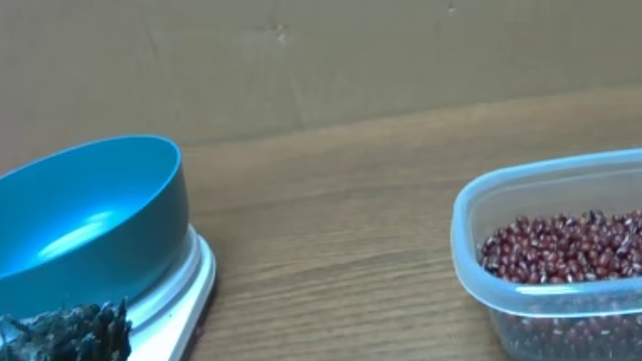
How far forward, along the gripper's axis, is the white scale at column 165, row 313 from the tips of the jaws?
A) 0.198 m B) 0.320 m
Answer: A)
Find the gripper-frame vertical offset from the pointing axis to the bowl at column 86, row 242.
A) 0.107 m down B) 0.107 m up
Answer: A)
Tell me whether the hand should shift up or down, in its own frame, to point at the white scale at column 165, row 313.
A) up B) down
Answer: B)
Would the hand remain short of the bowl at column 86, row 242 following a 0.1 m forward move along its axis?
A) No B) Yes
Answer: B)
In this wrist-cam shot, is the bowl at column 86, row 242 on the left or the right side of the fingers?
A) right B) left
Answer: B)
